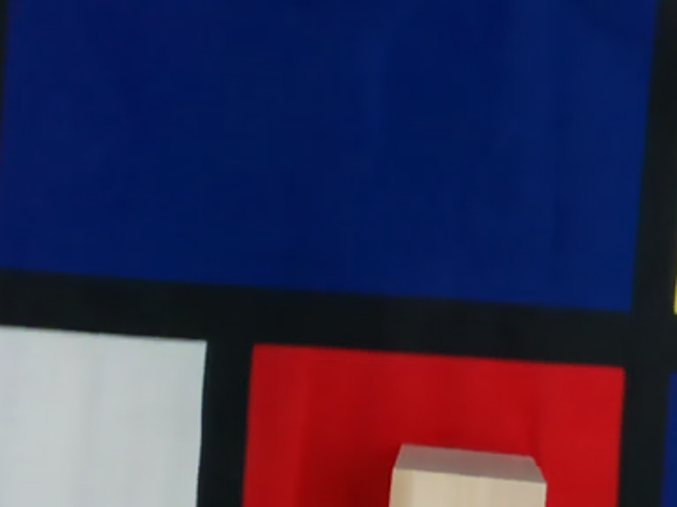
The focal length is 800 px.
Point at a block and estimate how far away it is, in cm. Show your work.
Location: (455, 484)
Endpoints: (391, 482), (544, 494)
Apparent size = sqrt((544 - 391)^2 + (494 - 482)^2) = 153 px
Real size ≈ 6.0 cm
Depth = focal length * real size / apparent size = 800 * 6.0 / 153 = 31.4 cm
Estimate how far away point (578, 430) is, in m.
0.372
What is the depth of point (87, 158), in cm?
36.4
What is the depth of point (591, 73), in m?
0.370
